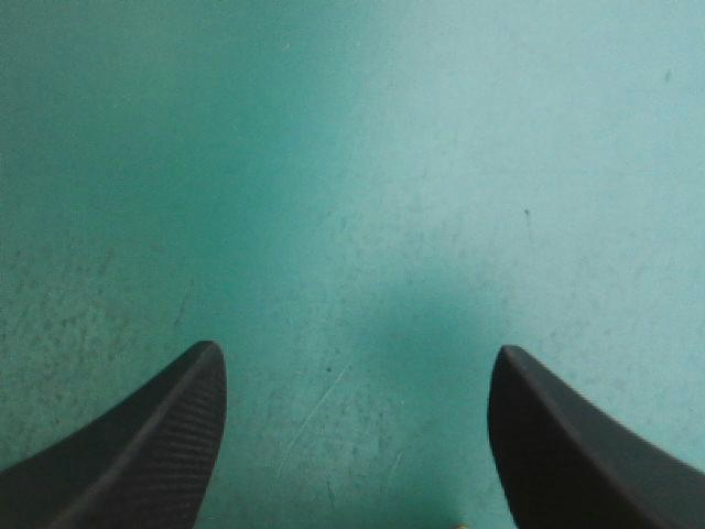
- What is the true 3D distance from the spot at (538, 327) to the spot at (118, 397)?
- Approximately 204mm
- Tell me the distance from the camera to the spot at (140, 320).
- Approximately 274mm
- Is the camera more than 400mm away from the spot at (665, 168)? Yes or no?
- No
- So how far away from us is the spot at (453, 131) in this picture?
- Approximately 260mm
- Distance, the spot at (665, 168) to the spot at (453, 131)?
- Approximately 94mm
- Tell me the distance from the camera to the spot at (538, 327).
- Approximately 244mm
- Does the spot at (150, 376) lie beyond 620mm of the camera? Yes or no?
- No
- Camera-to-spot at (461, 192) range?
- Approximately 256mm
